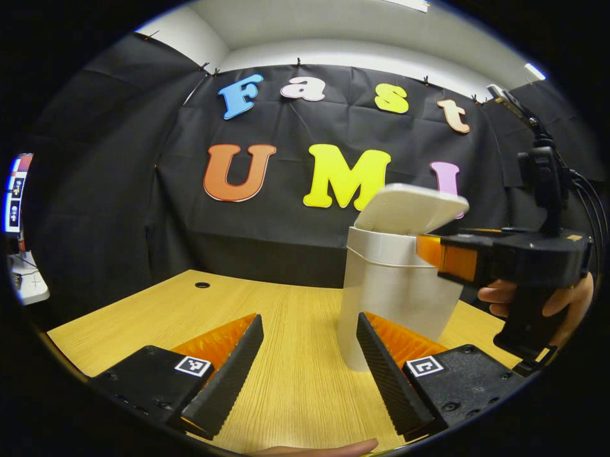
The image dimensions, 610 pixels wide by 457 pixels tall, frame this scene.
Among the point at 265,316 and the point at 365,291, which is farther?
the point at 265,316

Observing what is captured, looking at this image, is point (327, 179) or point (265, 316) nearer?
point (265, 316)

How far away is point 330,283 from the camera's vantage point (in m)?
0.727

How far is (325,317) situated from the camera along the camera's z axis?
1.551 feet

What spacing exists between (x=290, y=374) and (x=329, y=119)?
94.0 cm

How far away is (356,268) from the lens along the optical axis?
11.49 inches

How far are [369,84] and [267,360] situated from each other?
4.129 ft

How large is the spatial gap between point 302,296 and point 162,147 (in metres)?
0.935

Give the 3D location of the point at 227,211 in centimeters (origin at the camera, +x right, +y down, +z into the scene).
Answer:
(-29.3, -7.6, 73.0)

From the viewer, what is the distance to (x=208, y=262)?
72.7 cm

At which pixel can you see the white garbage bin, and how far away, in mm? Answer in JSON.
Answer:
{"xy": [393, 292], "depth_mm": 232}

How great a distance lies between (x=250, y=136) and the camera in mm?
750

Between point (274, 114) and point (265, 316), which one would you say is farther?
point (274, 114)

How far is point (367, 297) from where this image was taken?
0.810 ft

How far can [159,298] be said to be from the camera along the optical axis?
1.382ft

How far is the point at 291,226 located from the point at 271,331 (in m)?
0.437

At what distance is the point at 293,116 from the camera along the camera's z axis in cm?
75.6

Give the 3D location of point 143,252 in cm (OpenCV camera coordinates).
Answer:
(-69.5, 10.9, 66.1)
